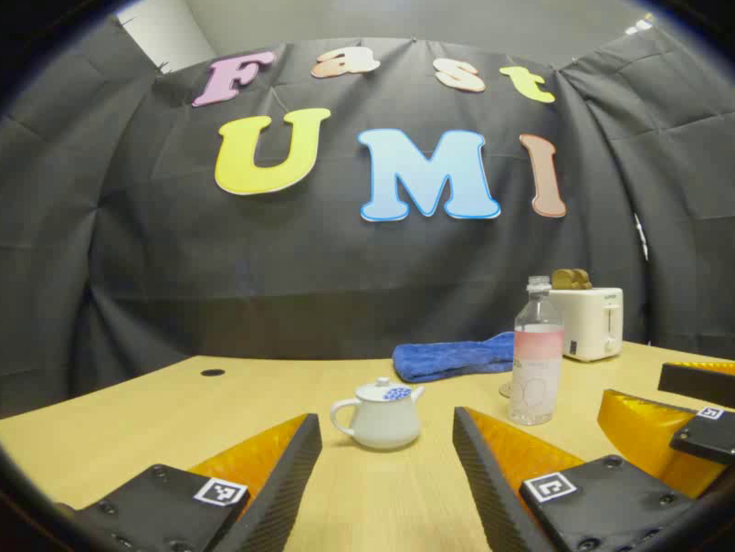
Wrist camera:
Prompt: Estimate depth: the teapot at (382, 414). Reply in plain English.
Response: The teapot at (382, 414) is at a depth of 0.259m.

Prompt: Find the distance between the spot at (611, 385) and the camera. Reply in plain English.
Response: By my estimate, the spot at (611, 385) is 0.330m from the camera.

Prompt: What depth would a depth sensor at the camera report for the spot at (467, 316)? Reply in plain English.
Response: The spot at (467, 316) appears at a camera distance of 0.705m.

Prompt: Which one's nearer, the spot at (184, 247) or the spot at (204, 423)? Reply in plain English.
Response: Between the spot at (184, 247) and the spot at (204, 423), the lens is nearest to the spot at (204, 423).

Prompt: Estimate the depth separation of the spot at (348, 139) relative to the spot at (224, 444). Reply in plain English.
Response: The spot at (348, 139) sits deeper in the scene than the spot at (224, 444), by 0.486m.

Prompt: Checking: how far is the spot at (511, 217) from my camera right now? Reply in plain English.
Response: In this image, the depth of the spot at (511, 217) is roughly 0.722m.

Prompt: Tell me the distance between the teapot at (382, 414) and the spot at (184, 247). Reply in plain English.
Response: The teapot at (382, 414) and the spot at (184, 247) are 0.743m apart.

